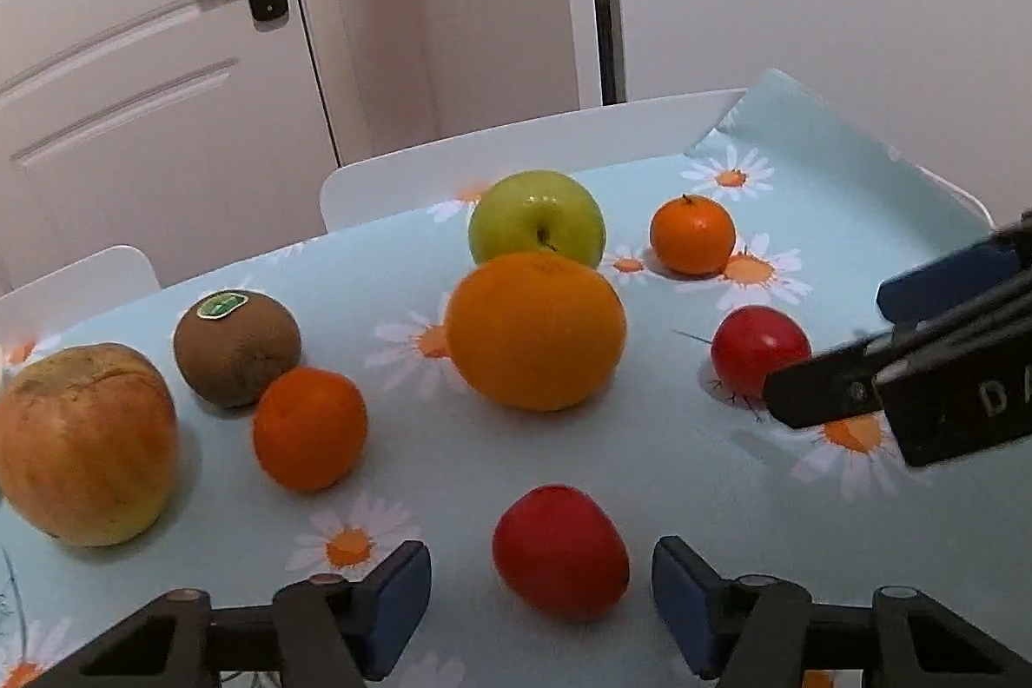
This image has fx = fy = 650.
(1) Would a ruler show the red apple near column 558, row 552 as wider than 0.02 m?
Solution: Yes
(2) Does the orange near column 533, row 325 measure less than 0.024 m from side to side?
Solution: No
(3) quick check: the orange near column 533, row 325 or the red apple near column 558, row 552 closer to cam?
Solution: The red apple
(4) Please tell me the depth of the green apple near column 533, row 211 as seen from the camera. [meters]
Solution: Approximately 0.241 m
